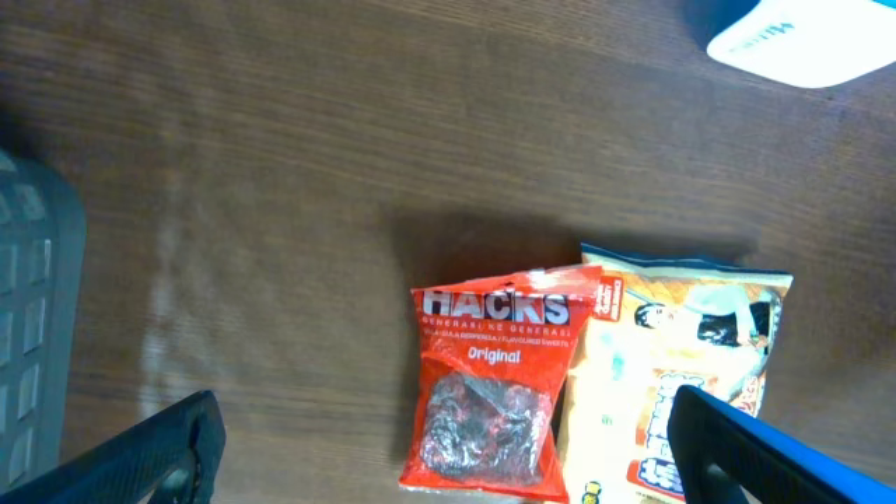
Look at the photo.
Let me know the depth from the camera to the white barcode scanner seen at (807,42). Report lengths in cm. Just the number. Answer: 24.7
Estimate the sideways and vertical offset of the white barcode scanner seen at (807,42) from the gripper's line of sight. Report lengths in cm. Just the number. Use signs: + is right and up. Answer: (+19.7, +6.7)
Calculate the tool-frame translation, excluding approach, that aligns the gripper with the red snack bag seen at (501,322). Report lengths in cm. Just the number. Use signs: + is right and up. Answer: (+3.1, -8.5)
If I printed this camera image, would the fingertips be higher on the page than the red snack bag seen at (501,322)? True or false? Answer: false
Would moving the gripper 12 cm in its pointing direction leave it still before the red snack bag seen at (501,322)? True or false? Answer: true
